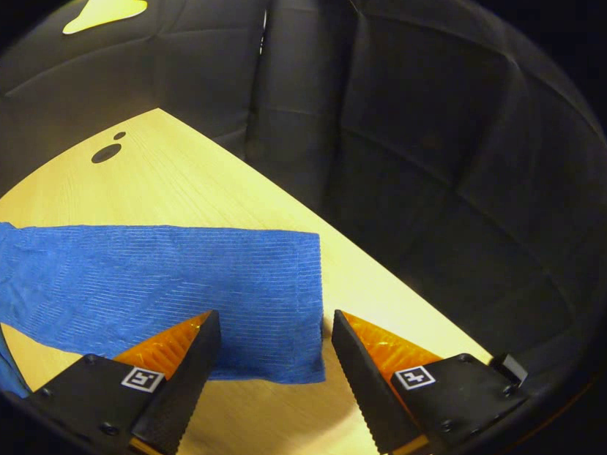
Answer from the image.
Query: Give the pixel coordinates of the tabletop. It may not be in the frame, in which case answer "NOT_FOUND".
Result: (107, 153)
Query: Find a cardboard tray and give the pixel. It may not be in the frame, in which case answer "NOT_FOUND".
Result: NOT_FOUND
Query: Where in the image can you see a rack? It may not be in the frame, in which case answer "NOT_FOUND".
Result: NOT_FOUND
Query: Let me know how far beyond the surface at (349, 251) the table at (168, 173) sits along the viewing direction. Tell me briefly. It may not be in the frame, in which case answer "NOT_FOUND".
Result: The table at (168, 173) sits deeper in the scene than the surface at (349, 251), by 1.8 inches.
